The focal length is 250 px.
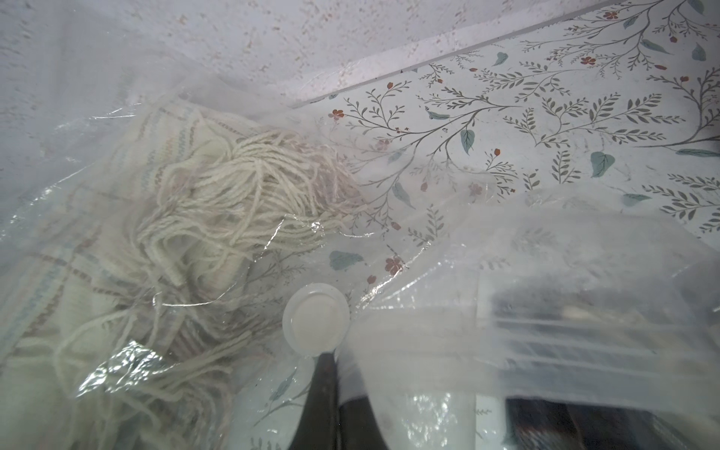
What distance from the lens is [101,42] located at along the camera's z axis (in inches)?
10.05

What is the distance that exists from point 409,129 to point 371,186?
0.275ft

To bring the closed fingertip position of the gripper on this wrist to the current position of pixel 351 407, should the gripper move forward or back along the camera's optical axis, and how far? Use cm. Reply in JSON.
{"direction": "back", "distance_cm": 2.7}

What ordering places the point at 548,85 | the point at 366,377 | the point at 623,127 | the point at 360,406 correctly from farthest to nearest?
the point at 548,85, the point at 623,127, the point at 366,377, the point at 360,406

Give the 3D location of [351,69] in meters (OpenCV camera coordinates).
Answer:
(0.008, -0.194, 0.341)

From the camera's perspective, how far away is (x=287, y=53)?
0.312 meters

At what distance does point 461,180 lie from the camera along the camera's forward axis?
0.248 metres

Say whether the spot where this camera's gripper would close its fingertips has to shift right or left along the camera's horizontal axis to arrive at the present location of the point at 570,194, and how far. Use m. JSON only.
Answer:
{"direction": "right", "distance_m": 0.202}

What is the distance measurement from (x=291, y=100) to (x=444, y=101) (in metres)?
0.196

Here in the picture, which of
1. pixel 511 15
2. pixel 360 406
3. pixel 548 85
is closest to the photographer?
pixel 360 406

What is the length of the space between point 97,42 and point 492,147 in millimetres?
415

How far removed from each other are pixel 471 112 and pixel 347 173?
0.156 meters

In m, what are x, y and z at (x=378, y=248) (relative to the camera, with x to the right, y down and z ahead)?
(0.029, 0.021, 0.221)

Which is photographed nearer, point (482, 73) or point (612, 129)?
point (612, 129)

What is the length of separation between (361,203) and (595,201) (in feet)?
0.671

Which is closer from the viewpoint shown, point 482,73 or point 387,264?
point 387,264

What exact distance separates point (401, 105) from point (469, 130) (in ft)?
0.276

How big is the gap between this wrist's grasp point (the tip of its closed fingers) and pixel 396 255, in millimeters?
131

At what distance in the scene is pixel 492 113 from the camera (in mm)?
278

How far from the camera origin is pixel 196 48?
0.925 feet

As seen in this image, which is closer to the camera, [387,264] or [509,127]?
[387,264]

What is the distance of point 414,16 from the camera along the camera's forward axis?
316 millimetres

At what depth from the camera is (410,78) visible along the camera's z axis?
0.323m

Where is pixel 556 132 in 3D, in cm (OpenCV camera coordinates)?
(21.4, -8.6, 25.5)

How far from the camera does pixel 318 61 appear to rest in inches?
12.91

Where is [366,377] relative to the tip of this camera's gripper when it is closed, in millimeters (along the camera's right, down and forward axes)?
(14, 48, 76)

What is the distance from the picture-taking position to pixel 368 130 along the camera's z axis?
0.293 m
